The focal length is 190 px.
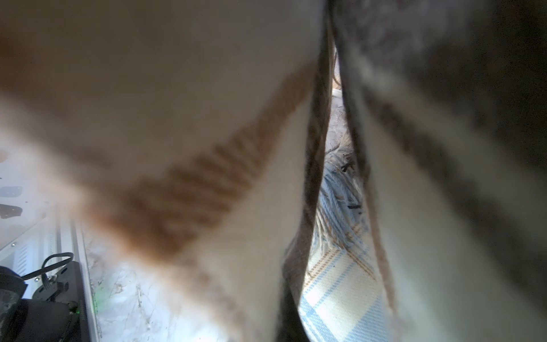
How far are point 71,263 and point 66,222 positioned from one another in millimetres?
126

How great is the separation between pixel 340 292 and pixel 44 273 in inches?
18.51

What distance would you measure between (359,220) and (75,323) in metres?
0.41

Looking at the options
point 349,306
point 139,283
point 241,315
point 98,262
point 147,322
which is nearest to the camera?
point 241,315

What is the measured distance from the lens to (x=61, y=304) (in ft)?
0.90

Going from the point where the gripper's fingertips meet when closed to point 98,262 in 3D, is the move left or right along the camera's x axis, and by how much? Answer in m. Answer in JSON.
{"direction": "left", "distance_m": 0.296}

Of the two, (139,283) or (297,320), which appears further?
(139,283)

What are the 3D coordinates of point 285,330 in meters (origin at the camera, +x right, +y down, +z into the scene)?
(0.005, 0.047, 0.060)

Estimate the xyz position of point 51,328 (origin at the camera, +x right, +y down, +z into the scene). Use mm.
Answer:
(-289, 196, 254)

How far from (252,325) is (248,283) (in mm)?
25

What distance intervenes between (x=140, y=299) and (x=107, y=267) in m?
0.10

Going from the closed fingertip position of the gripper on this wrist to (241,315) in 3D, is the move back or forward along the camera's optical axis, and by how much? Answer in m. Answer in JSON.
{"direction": "back", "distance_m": 0.047}

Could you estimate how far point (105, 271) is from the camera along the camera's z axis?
12.51 inches

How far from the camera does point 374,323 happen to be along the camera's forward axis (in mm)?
189

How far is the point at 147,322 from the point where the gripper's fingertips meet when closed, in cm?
26.8

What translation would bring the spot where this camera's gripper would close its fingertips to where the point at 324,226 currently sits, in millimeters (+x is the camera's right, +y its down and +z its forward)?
(70, 17, 149)

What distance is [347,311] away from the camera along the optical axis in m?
0.20

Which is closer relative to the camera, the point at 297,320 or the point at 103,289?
the point at 297,320

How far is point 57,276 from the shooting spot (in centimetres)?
31.7

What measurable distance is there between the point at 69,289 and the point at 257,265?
428mm

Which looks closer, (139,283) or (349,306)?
(349,306)

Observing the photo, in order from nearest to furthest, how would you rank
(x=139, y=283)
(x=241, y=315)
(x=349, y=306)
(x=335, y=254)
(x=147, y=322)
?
(x=241, y=315)
(x=349, y=306)
(x=335, y=254)
(x=147, y=322)
(x=139, y=283)

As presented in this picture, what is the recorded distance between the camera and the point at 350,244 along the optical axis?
231 millimetres

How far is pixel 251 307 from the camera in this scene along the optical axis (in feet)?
0.22

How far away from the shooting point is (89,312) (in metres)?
0.28

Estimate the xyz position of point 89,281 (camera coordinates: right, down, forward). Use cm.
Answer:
(-29.3, 17.0, 31.2)

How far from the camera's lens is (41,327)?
0.25 metres
